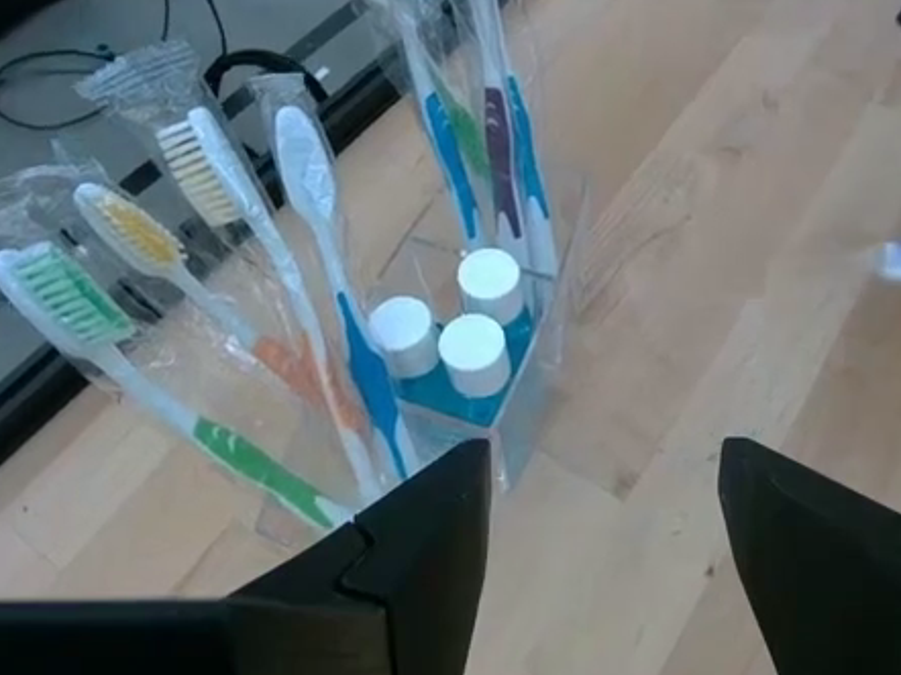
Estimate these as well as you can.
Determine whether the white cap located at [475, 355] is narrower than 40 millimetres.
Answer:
Yes.
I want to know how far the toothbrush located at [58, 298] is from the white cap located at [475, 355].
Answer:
It comes to 113 millimetres.
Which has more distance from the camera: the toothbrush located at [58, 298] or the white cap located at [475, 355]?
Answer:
That's the white cap.
